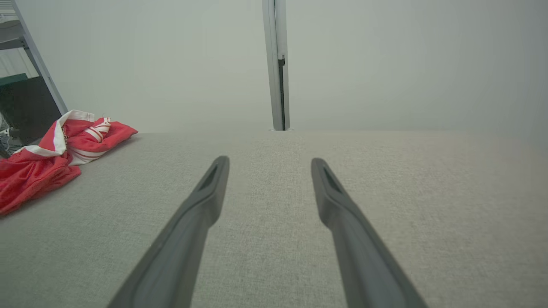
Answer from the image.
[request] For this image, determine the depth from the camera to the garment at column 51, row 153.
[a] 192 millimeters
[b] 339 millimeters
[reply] b
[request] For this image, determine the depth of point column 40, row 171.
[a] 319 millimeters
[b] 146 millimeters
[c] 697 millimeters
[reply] a
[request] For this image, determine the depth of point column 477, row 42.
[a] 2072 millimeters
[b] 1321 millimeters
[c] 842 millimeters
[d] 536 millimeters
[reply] d
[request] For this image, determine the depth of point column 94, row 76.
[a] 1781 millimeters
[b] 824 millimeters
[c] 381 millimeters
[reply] b
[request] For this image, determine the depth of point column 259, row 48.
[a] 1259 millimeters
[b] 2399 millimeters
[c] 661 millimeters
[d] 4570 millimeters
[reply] c
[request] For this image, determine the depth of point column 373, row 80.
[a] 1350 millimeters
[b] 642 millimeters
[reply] b
